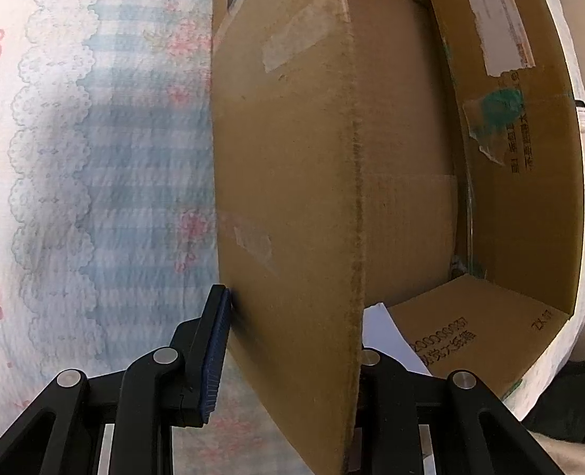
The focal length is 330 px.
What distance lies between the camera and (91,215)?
10.7cm

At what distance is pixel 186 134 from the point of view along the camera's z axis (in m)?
0.122

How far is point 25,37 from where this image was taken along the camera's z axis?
8.1cm

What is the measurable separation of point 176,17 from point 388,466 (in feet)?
0.574

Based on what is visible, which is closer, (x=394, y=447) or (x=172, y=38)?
(x=394, y=447)

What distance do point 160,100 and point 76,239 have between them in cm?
6.7

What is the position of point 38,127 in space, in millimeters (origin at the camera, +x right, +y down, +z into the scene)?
(-100, -43, 92)

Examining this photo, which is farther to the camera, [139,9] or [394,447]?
[139,9]

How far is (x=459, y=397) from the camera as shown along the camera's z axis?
0.066m

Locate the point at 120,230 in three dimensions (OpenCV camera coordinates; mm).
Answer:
(-67, -2, 113)

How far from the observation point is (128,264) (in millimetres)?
116

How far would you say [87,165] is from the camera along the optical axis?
10.4 cm

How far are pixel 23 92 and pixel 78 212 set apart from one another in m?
0.059

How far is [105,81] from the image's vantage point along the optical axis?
0.103m

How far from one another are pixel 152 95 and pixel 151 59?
0.058 feet

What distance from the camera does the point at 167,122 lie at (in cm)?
11.8

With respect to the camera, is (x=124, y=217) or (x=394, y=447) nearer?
(x=394, y=447)

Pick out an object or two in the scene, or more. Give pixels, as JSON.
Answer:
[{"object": "open cardboard box", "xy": [283, 129]}]
